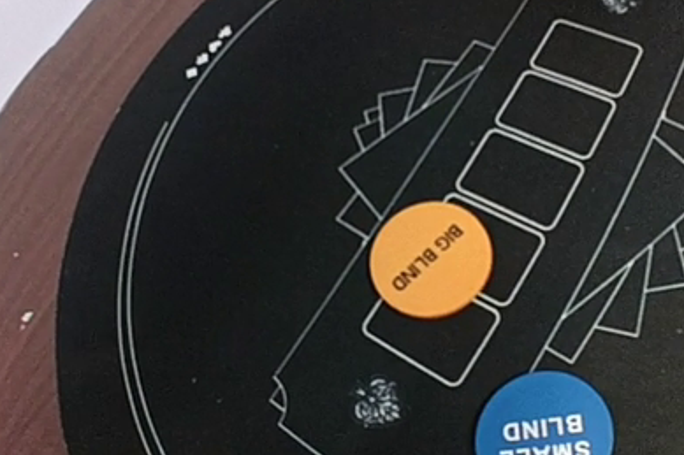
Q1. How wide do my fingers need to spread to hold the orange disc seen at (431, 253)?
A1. Approximately 2.0 inches.

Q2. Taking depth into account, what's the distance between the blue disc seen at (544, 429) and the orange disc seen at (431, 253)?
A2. Approximately 3.2 inches.

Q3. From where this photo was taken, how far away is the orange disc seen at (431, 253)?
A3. Approximately 9.1 inches.

